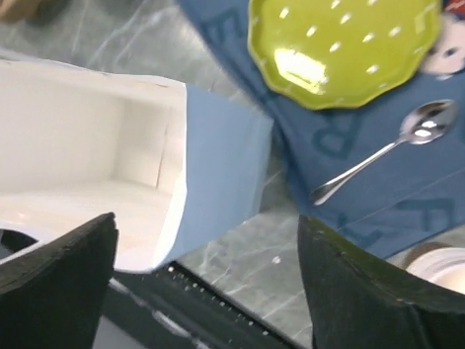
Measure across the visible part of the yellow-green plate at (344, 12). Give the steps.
Physical size: about 19.5 cm
Opposite edges: (249, 25), (439, 25)
Size in pixels = 439 - 249 = 190 px
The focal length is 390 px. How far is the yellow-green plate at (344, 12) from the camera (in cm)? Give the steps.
Distance = focal length * physical size / size in pixels = 390 * 19.5 / 190 = 40.0 cm
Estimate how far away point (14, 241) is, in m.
0.585
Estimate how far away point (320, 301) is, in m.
0.114
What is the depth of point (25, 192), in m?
0.367
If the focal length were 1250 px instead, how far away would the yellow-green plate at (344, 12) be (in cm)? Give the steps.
Distance = focal length * physical size / size in pixels = 1250 * 19.5 / 190 = 128.3 cm
